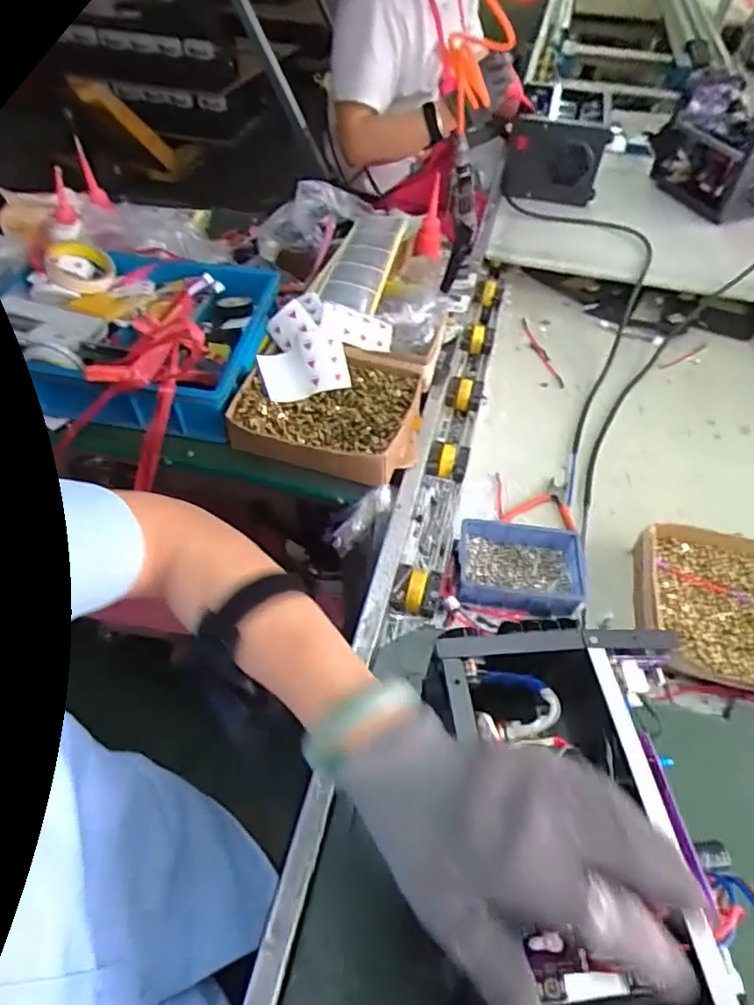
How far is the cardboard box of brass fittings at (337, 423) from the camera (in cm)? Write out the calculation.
Endpoints: (233, 397), (417, 445)
True size ≈ 24.5 cm
Size in pixels = √((417 - 233)² + (445 - 397)²) = 190 px
Focal length ≈ 580 px
Depth = focal length × true size / size in pixels = 580 × 24.5 / 190 = 74.8 cm
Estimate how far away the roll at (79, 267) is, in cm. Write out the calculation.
Endpoints: (44, 268), (115, 268)
True size ≈ 10.4 cm
Size in pixels = 115 - 44 = 71 px
Depth = focal length × true size / size in pixels = 580 × 10.4 / 71 = 85.0 cm
